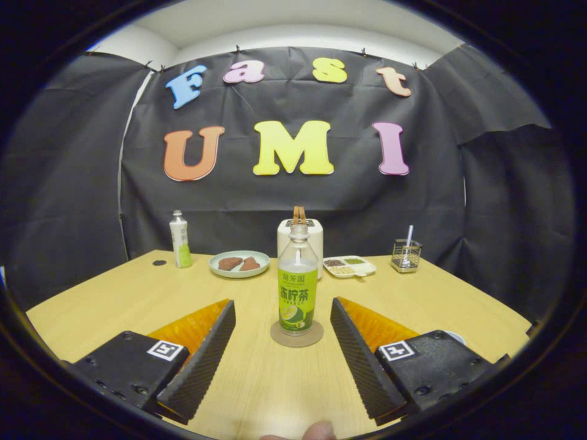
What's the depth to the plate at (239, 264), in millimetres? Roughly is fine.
Around 625 millimetres.

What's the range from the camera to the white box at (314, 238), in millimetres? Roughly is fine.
505 millimetres, roughly.

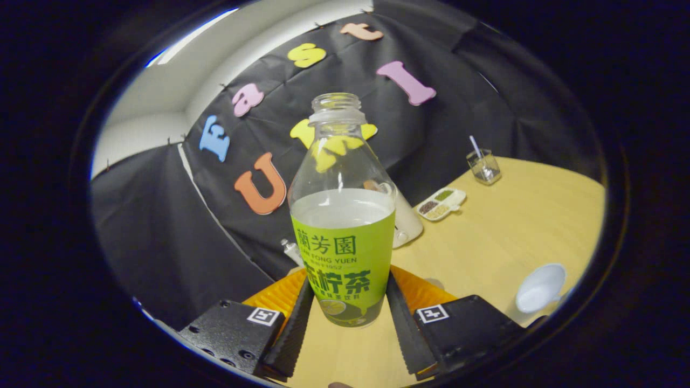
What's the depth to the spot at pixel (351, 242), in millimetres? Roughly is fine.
Around 82 millimetres.

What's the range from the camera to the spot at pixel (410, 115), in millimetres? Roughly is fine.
623 millimetres, roughly.

